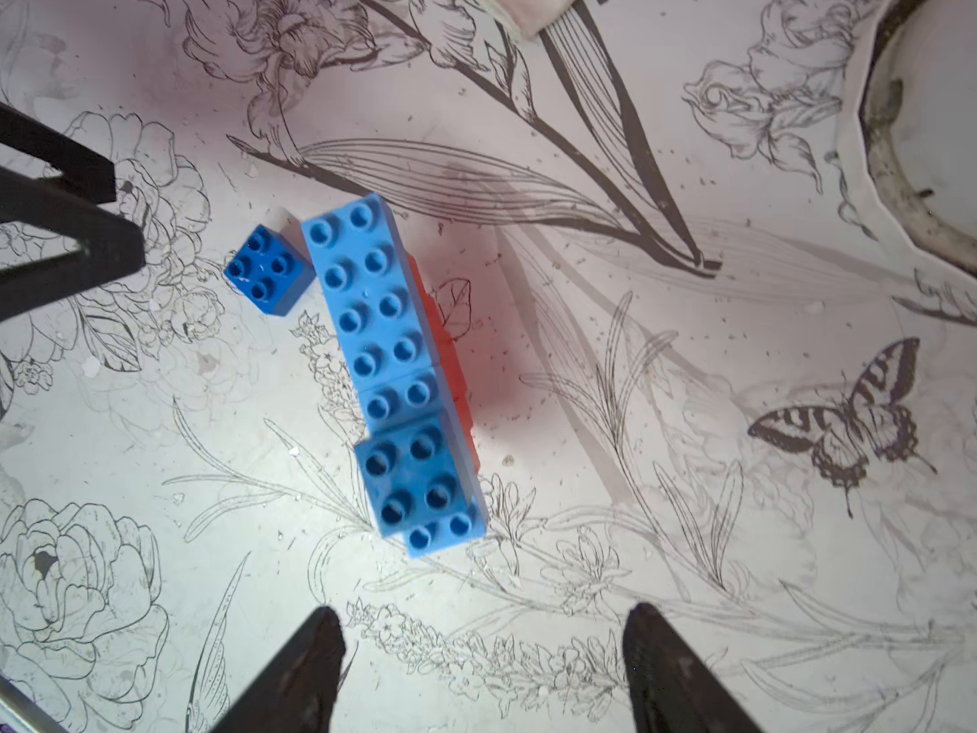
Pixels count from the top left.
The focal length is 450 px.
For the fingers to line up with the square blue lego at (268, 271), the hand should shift 11.3cm left.
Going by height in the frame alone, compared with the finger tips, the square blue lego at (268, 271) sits higher.
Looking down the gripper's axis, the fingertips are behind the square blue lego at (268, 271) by 16.7cm.
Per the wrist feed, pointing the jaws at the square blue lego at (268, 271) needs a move up.
